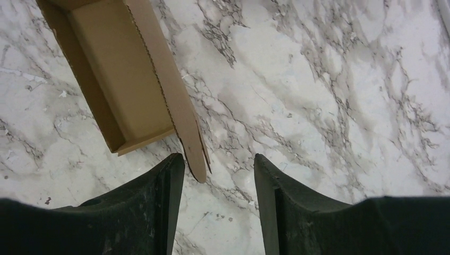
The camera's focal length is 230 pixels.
[INFO] the cardboard near [108, 33] distance along gripper axis: 18 centimeters
[INFO] sideways alignment to the cardboard near [108, 33]: left: 14 centimeters
